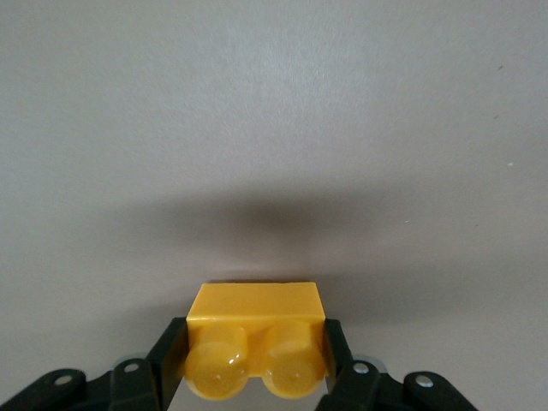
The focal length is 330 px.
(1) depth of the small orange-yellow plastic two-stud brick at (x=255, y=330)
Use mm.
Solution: roughly 148 millimeters
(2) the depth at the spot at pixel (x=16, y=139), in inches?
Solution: roughly 6.8 inches
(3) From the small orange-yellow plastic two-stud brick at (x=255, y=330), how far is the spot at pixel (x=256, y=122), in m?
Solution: roughly 0.103 meters
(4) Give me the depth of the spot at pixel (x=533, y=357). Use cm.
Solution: roughly 20.5 centimeters
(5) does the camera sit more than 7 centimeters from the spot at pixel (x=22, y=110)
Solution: yes
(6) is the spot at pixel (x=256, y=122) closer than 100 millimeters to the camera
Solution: no
